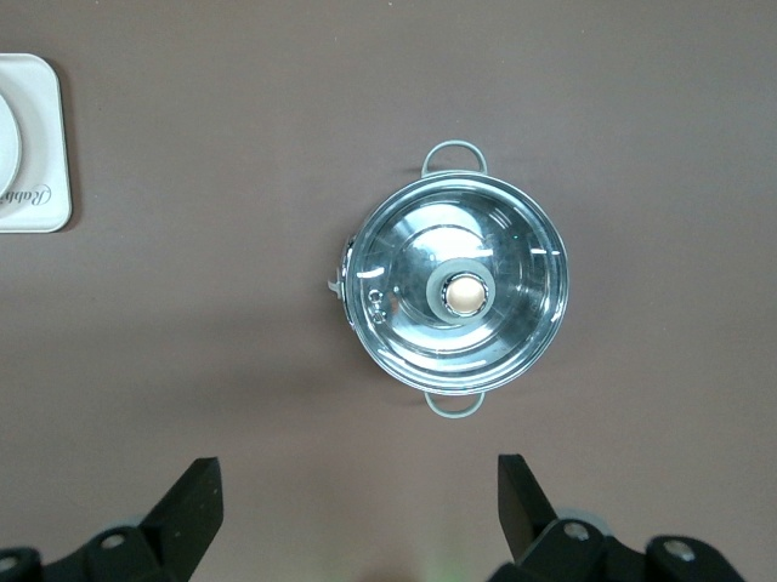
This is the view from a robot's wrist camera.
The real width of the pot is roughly 254 mm.
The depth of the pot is 466 mm.
